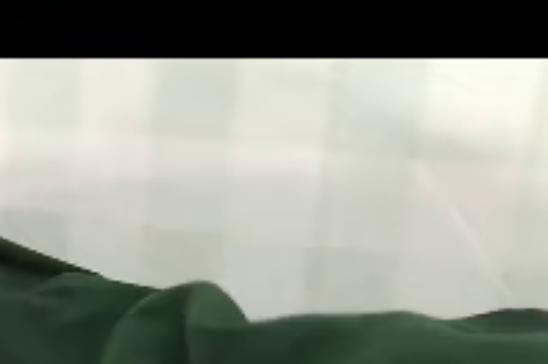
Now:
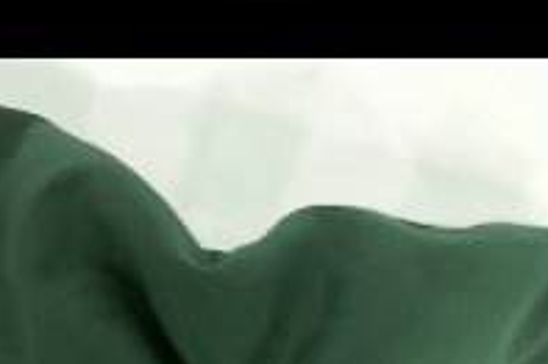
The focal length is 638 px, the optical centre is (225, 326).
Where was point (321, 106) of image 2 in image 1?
[420, 228]
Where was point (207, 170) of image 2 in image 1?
[328, 293]
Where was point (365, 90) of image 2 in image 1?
[457, 209]
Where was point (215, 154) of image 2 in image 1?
[333, 279]
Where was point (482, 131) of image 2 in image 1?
out of view
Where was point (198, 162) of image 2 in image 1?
[320, 287]
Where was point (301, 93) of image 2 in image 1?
[401, 219]
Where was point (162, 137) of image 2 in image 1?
[287, 271]
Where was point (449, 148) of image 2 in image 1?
[545, 246]
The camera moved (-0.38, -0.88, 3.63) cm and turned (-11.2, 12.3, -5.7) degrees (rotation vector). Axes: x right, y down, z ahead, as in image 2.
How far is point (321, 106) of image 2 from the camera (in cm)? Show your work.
Same point in image 1: (420, 228)
Lens distortion: small
Without the rotation = (420, 228) rotated by (11.2, -12.3, 5.7) degrees = (298, 115)
Shift in x = 298 - 321 = -23 px
Pixels from centre = 298 - 225 = 73 px
Depth = (focal length × move right - pixels from centre × move ahead) / shift = (638 × (-0.38) - 73 × 3.63) / (-23) = (-242.44 - 264.99) / (-23) = -507.43 / (-23) = 22.1 cm
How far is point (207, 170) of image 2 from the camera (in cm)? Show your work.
Same point in image 1: (328, 293)
Lens distortion: small
Without the rotation = (328, 293) rotated by (11.2, -12.3, 5.7) degrees = (200, 170)
Shift in x = 200 - 207 = -7 px, too small to triangulate
Estimated depth ≈ 23.6 cm
